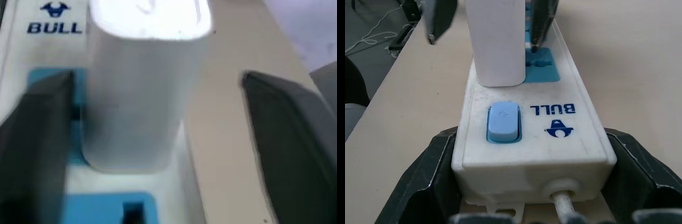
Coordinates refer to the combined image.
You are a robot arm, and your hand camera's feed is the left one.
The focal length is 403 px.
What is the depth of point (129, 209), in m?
0.098
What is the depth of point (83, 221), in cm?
9.3
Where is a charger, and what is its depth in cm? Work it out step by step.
Position in the image: (144, 64)
Endpoints: (89, 50), (204, 54)
Apparent span = √((204 - 89)² + (54 - 50)²) = 115 px
True span ≈ 2.4 cm
Depth = focal length · true span / apparent span = 403 · 2.4 / 115 = 8.4 cm
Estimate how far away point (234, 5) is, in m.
0.225
